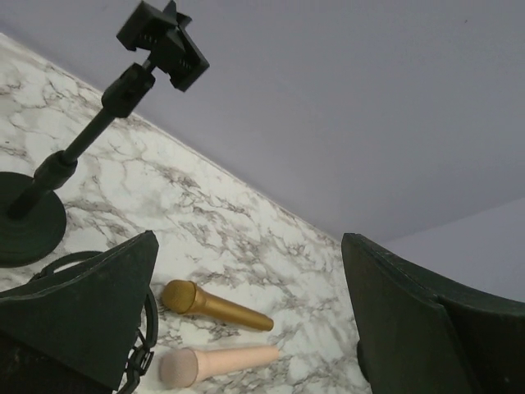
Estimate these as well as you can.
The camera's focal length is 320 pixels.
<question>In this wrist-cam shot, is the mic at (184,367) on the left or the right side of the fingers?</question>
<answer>Easy: left.</answer>
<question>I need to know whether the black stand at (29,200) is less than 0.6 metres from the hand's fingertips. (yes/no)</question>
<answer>Yes</answer>
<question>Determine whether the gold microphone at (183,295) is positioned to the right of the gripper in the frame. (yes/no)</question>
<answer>No</answer>
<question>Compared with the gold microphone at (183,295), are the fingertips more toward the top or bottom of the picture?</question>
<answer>The fingertips are closer to the top edge than the gold microphone at (183,295).</answer>
